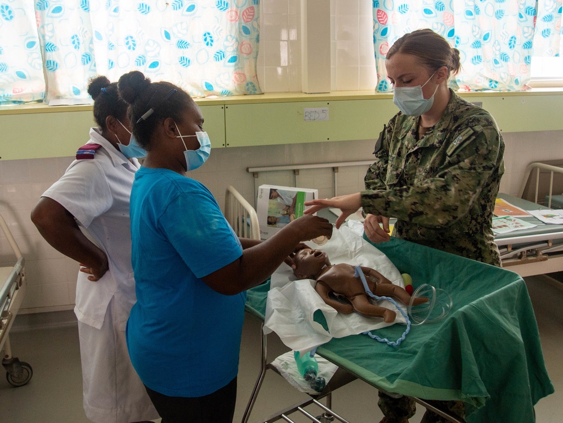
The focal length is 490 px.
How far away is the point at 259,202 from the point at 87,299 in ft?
4.70

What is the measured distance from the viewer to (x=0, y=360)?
3002mm

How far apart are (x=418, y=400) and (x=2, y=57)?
2.84 meters

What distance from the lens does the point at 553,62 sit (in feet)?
13.2

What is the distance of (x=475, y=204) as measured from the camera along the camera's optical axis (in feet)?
5.56

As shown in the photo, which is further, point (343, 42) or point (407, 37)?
point (343, 42)

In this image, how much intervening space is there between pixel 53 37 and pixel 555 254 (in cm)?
327

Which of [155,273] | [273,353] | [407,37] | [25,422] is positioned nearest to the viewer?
[155,273]

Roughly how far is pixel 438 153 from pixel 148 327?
1.10m

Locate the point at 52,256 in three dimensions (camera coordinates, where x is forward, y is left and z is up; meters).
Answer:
(3.26, 1.51, -0.30)

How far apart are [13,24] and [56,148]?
0.74 m

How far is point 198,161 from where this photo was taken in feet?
4.59

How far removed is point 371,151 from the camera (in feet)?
11.8

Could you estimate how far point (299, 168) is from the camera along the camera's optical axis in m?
3.46

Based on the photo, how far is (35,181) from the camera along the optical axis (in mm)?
3148

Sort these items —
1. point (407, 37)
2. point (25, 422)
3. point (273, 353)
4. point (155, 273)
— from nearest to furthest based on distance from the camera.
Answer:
1. point (155, 273)
2. point (407, 37)
3. point (25, 422)
4. point (273, 353)

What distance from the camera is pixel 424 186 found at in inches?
63.2

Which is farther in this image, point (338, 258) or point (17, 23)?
point (17, 23)

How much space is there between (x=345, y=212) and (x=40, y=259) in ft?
7.73

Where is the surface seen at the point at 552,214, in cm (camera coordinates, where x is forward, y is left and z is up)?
(329, -181, -2)

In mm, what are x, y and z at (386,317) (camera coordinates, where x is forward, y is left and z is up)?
(1494, -318, -320)

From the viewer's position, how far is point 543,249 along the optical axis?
2998mm

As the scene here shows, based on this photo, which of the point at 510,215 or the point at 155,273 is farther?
the point at 510,215
